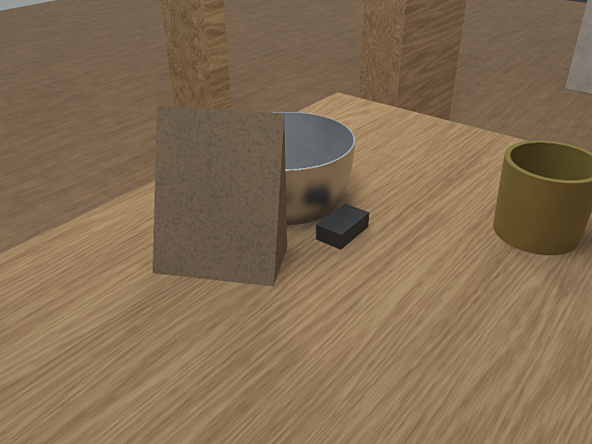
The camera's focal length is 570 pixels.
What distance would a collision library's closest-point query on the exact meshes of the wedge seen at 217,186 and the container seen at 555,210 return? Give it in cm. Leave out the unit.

19.5

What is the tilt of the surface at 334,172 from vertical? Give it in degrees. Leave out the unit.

3

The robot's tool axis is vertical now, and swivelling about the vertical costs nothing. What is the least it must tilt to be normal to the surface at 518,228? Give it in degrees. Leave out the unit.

87

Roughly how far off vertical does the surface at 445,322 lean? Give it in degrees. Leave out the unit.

90

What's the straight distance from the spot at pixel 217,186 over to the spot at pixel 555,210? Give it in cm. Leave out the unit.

28.4

